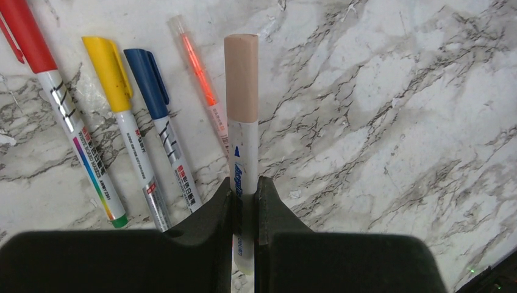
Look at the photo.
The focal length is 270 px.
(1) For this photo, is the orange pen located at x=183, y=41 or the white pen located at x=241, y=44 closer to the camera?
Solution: white pen
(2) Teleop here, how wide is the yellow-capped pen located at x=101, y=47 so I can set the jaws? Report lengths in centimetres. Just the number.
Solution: 1.4
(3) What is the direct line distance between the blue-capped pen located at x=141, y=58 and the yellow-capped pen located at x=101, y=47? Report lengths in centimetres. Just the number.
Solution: 2.0
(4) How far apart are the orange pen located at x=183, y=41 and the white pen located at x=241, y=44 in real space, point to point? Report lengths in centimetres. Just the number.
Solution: 9.1
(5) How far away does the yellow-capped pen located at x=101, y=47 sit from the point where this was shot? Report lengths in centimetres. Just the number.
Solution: 14.1
